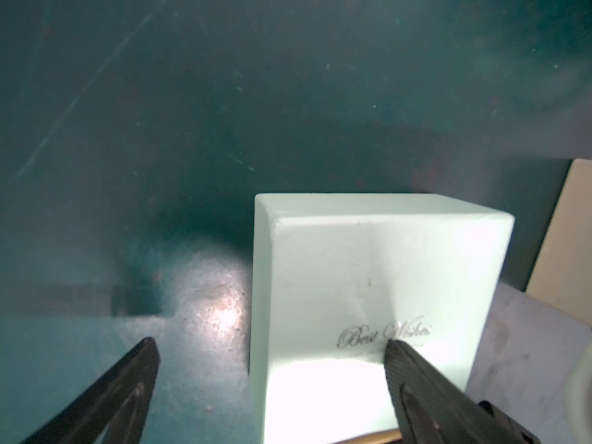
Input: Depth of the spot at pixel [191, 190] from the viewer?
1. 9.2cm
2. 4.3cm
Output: 1.
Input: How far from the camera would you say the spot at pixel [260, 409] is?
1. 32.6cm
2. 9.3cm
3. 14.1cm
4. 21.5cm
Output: 2.
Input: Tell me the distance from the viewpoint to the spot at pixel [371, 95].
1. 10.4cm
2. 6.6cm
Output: 1.
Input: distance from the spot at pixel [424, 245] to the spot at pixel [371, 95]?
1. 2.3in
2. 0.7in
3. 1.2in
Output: 1.
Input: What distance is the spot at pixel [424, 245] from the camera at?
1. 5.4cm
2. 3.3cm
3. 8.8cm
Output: 3.
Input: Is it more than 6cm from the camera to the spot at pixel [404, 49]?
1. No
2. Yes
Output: 2.
